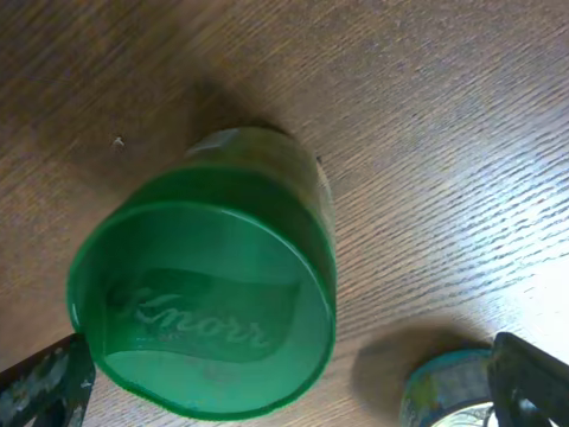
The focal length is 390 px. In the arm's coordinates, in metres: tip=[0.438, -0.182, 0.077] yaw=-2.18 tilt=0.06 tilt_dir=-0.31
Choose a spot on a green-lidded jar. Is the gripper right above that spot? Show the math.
Green-lidded jar: pixel (209, 295)
Spot straight below the gripper: (293, 353)
Gap right in the image ≈ -0.018 m
Gap up in the image ≈ 0.018 m
Image right, in the arm's axes = (cos(yaw), sin(yaw)) = (cos(-2.18), sin(-2.18)) = (-0.572, -0.820)
Image up, in the arm's axes = (-sin(yaw), cos(yaw)) = (0.820, -0.572)
Move = gap right · image right + gap up · image up = -0.018 · (-0.572, -0.820) + 0.018 · (0.820, -0.572) = (0.025, 0.004) m
Goal = tip + move = (0.438, -0.182) + (0.025, 0.004) = (0.463, -0.178) m
Distance to move = √(0.025² + 0.004²) = 0.025 m
Lined up (within 0.02 m)? 0.025 ≥ 0.02, so no
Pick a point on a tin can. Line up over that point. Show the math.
Tin can: pixel (453, 386)
Spot straight below the gripper: (293, 353)
Gap right in the image ≈ 0.075 m
Gap up in the image ≈ -0.074 m
Image right, in the arm's axes = (cos(yaw), sin(yaw)) = (cos(-2.18), sin(-2.18)) = (-0.572, -0.820)
Image up, in the arm's axes = (-sin(yaw), cos(yaw)) = (0.820, -0.572)
Move = gap right · image right + gap up · image up = 0.075 · (-0.572, -0.820) + (-0.074) · (0.820, -0.572) = (-0.104, -0.019) m
Goal = tip + move = (0.438, -0.182) + (-0.104, -0.019) = (0.334, -0.201) m
Distance to move = √((-0.104)² + (-0.019)²) = 0.106 m
Lined up already (within 0.02 m)? 0.106 ≥ 0.02, so no
